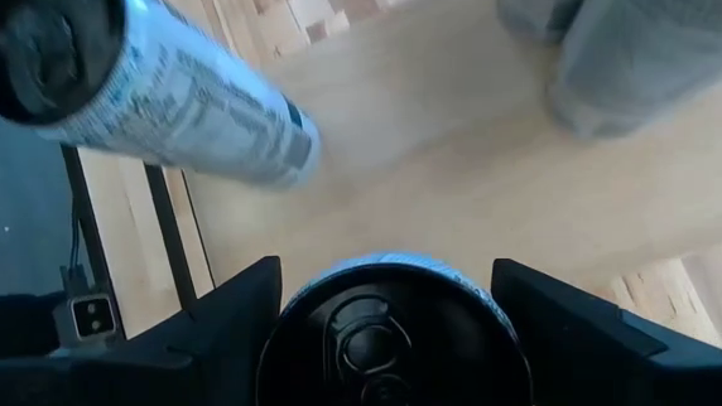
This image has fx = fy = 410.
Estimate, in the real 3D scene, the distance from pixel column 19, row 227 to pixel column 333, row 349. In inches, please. approx. 24.0 inches
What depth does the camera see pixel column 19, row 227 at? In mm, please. approx. 513 millimetres
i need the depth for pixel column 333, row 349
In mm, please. approx. 79 millimetres
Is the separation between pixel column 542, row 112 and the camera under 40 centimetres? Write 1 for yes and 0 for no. 1
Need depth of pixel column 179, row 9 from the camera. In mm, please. approx. 473 millimetres
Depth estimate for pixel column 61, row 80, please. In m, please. approx. 0.113 metres
